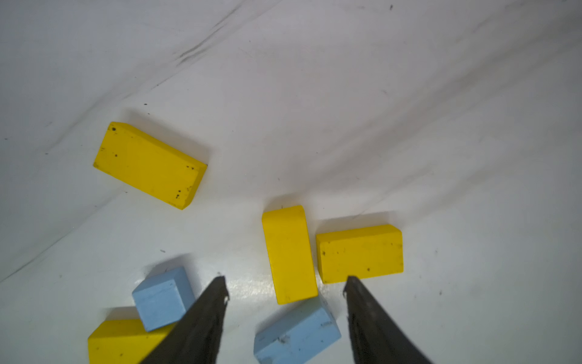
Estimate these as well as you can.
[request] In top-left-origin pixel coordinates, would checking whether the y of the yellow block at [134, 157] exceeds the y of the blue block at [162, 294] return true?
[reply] no
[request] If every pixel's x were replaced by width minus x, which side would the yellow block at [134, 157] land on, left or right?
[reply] right
